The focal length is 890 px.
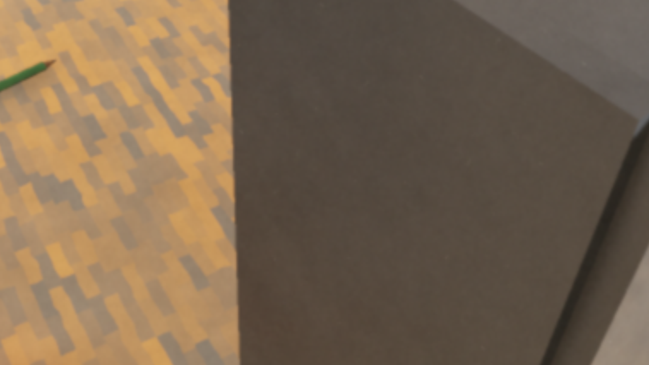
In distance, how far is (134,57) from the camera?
3.456 ft

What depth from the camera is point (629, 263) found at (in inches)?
11.26

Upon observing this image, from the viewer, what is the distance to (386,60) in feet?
1.052

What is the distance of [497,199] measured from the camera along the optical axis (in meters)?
0.308

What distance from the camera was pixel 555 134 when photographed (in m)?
0.271

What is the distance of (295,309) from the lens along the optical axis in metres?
0.489

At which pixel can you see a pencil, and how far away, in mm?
(2, 84), 995 mm
